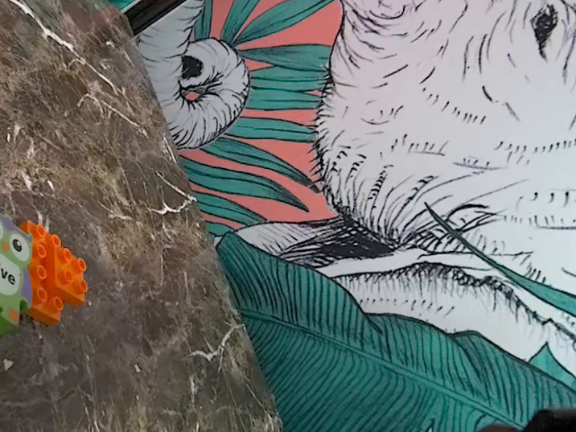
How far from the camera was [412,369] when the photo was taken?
76.1 cm

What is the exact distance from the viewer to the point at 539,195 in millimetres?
751

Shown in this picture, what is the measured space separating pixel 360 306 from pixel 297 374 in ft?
0.407

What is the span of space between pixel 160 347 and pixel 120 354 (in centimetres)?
7.0

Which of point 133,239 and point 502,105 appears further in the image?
point 502,105

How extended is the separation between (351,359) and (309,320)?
0.071 metres

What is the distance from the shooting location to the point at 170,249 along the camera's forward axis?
59.2 centimetres

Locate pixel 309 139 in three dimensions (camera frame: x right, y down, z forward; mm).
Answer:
(20, -102, 813)

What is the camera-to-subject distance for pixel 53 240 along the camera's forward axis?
352mm

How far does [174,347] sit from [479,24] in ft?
1.830

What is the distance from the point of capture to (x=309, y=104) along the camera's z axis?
2.682 ft

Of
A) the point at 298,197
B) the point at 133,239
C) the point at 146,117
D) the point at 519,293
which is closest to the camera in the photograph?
the point at 133,239

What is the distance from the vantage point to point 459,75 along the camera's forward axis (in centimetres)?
78.1

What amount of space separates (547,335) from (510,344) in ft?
0.128

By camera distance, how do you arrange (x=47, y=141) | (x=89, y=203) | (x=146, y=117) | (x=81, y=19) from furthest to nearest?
(x=146, y=117) → (x=81, y=19) → (x=89, y=203) → (x=47, y=141)

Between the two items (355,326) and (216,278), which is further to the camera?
(355,326)

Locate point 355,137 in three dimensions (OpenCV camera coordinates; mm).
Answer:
(81, -102, 801)

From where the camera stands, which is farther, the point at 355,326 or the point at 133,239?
the point at 355,326

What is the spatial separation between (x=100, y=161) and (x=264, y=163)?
342 mm

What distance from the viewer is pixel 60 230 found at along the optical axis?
396 millimetres

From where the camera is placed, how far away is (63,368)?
0.334 meters

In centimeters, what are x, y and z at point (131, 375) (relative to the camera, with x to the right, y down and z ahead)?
(-12.6, 11.9, 41.4)

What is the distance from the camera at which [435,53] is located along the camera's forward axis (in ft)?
2.589
